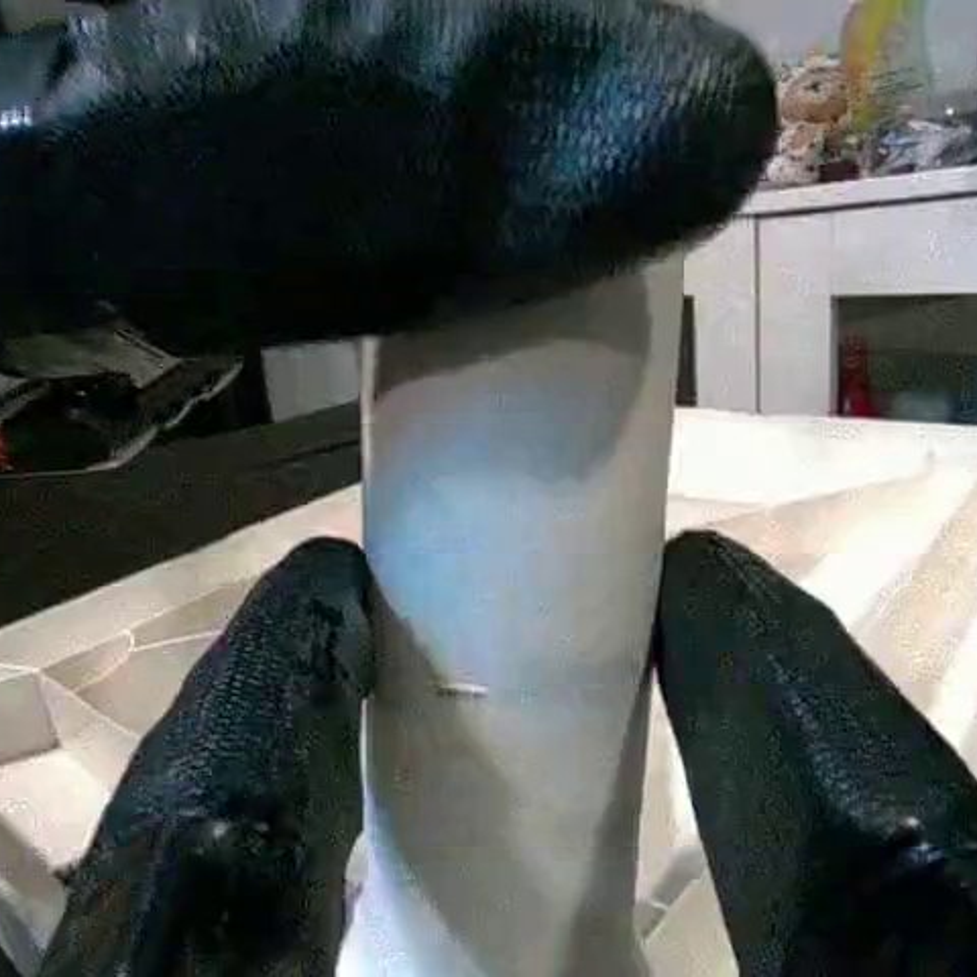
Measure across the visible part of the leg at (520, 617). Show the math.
Actual size: about 3.4 cm
Edge pixels: (375, 612), (652, 622)
Size in pixels = sqrt((652 - 375)^2 + (622 - 612)^2) = 277 px
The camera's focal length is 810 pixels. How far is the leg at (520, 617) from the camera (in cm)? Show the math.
Depth = focal length * actual size / size in pixels = 810 * 3.4 / 277 = 9.9 cm
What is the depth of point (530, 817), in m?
0.096
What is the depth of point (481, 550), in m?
0.090
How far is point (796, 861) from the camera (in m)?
0.068
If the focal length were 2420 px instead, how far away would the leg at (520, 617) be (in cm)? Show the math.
Depth = focal length * actual size / size in pixels = 2420 * 3.4 / 277 = 29.7 cm
